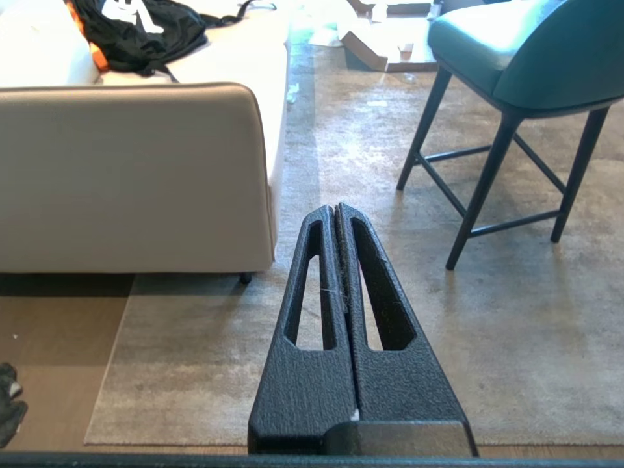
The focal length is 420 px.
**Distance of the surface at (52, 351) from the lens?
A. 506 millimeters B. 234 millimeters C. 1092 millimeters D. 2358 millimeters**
C. 1092 millimeters

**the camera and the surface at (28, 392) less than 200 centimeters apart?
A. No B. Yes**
B. Yes

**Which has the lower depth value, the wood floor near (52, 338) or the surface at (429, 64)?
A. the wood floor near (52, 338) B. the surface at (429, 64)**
A. the wood floor near (52, 338)

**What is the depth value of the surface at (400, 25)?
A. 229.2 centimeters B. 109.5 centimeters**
A. 229.2 centimeters

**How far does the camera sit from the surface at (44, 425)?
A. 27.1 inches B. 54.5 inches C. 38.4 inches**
C. 38.4 inches

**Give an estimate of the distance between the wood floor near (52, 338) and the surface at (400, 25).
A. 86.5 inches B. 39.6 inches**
A. 86.5 inches

